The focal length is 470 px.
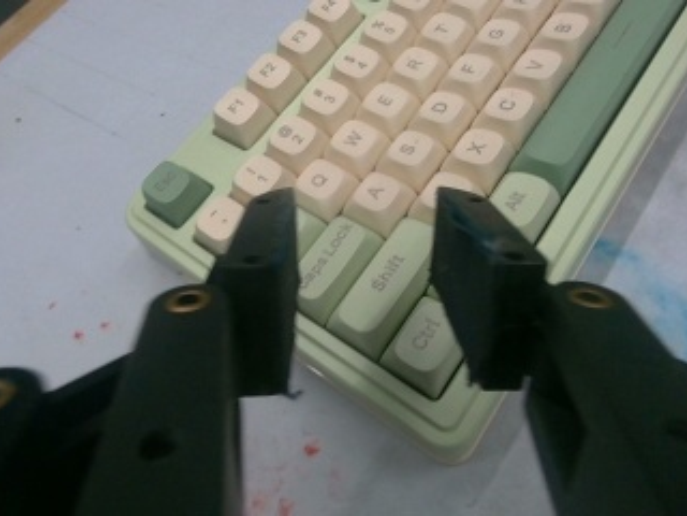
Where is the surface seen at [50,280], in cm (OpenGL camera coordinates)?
(-13.0, -1.0, -20.6)

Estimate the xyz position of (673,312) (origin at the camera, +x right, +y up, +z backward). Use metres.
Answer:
(0.096, -0.016, -0.134)

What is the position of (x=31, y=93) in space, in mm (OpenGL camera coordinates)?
(-193, 102, -285)

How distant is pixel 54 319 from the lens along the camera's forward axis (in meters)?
0.194

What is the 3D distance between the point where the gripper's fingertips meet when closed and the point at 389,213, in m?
0.036

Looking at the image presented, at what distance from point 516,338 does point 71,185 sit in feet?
0.758

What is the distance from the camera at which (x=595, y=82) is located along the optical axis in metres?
0.145

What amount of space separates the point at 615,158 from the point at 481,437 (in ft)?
0.300

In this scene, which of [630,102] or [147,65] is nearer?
[630,102]

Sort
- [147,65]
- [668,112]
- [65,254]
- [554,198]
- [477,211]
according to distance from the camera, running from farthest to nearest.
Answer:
[147,65], [65,254], [668,112], [554,198], [477,211]

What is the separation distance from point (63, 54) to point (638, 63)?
32.1cm

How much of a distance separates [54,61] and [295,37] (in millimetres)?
209

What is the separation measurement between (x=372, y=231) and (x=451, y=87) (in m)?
0.059

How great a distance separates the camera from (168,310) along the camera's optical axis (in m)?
0.076

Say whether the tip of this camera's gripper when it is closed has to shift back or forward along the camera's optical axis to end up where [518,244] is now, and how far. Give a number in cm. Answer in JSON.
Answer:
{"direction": "back", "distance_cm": 2.4}

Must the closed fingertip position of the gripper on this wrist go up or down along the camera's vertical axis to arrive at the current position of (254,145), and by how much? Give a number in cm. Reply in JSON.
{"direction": "up", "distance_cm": 3.7}

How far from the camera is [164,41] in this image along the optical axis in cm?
27.4

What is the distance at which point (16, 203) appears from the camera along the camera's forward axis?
0.784ft

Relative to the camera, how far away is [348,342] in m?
0.131

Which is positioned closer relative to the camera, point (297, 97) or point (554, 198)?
point (554, 198)

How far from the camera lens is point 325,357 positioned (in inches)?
5.19

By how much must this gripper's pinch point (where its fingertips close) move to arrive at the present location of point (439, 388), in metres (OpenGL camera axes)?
(0.020, -0.038, -0.012)

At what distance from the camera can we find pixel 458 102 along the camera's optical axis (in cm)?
15.3

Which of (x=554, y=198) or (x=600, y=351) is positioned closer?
(x=600, y=351)

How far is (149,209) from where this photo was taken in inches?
6.53

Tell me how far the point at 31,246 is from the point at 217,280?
0.621 feet

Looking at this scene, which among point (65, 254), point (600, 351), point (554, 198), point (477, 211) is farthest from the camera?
point (65, 254)
